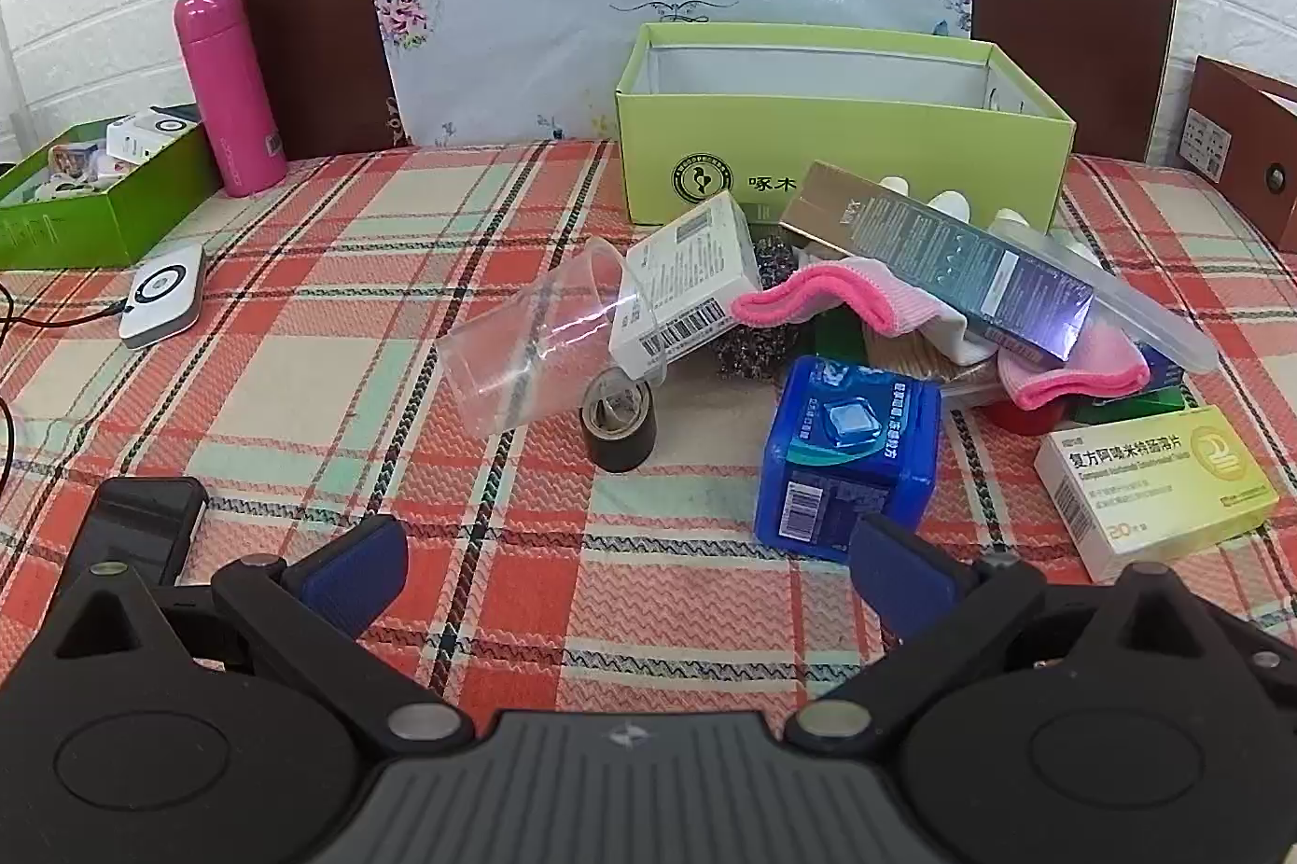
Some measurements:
far object the long dark carton vs the blue square container = the long dark carton
more distant: the yellow medicine box @ (1154, 489) or the open light-green box @ (833, 129) = the open light-green box
measured distance the yellow medicine box @ (1154, 489) to the open light-green box @ (833, 129) = 0.251 meters
the dark tape roll z distance from camera = 0.283 meters
more distant of the black phone / the pink bottle = the pink bottle
approx. length of the dark tape roll = 0.045 meters
